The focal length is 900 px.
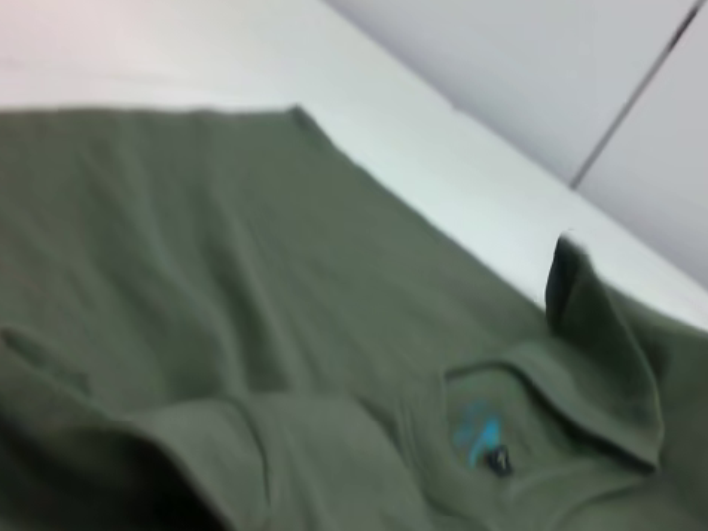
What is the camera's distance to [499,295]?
58.4 centimetres

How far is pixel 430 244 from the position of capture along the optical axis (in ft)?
2.011

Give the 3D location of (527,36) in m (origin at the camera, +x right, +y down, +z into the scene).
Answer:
(0.191, -0.252, 1.023)

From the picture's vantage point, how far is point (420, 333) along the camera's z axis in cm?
50.0

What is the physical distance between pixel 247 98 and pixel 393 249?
199 mm

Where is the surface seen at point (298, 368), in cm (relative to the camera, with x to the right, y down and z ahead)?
(-2.6, 4.7, 41.4)

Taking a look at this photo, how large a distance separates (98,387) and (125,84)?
12.35 inches

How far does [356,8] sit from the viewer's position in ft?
3.742

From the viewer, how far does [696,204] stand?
3.092ft

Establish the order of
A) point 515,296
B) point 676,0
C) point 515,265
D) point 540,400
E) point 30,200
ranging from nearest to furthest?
point 30,200, point 540,400, point 515,296, point 515,265, point 676,0

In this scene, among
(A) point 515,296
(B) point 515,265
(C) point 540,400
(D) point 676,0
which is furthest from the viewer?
(D) point 676,0

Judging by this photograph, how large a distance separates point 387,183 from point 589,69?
1.293 feet

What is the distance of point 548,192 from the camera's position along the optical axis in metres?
0.915

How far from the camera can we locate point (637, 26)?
3.136 feet

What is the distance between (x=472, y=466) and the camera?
418mm

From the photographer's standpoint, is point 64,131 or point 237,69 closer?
point 64,131

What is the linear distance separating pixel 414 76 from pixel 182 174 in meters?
0.576

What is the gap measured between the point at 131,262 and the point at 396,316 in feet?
0.511

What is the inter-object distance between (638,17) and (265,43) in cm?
39.0

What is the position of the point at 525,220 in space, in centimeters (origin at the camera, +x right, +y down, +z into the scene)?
(15.0, -3.9, 79.9)

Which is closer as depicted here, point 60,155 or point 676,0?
point 60,155

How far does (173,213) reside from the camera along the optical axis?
0.478 metres

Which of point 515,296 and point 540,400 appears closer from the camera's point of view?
point 540,400
